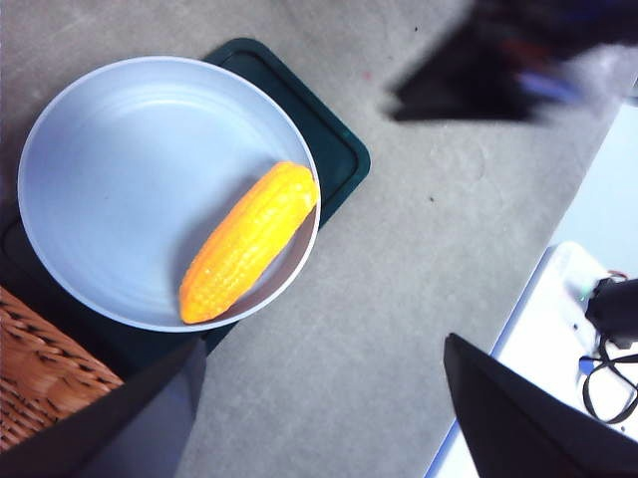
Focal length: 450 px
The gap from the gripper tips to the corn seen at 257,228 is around 191 mm.
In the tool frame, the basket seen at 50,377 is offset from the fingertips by 156 mm to the left, 91 mm down and 106 mm forward.
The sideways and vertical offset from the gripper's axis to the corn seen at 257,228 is 47 mm to the left and 29 mm down.
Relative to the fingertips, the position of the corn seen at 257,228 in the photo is higher.
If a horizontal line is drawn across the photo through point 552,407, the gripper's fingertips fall above it.
